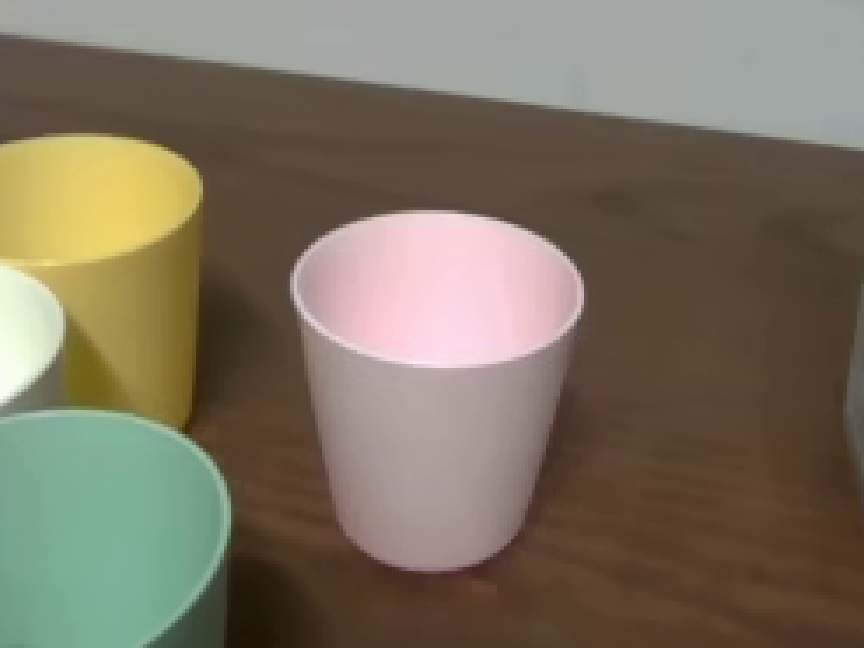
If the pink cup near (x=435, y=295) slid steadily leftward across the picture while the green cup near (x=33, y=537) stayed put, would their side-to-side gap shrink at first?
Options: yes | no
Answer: yes
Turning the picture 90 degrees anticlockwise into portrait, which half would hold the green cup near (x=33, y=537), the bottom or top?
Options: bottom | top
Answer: bottom
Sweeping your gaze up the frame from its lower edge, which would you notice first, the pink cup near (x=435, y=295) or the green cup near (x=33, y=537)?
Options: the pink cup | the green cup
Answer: the green cup
